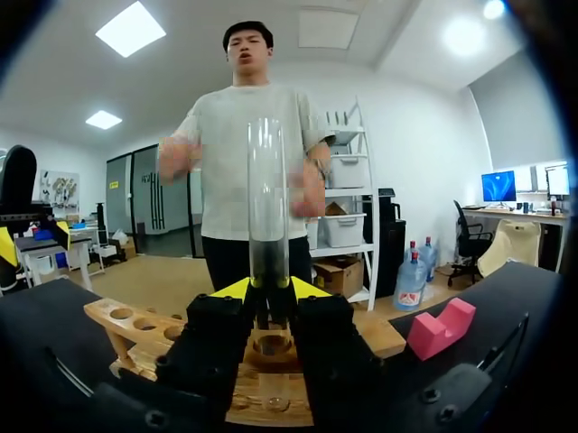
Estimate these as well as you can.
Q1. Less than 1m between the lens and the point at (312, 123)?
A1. yep

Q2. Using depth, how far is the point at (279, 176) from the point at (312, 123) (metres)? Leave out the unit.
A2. 0.55

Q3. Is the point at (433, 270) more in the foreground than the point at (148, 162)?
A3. yep

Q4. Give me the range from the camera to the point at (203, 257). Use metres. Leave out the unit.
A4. 3.23

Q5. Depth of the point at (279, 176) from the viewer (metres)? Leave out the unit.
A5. 0.11

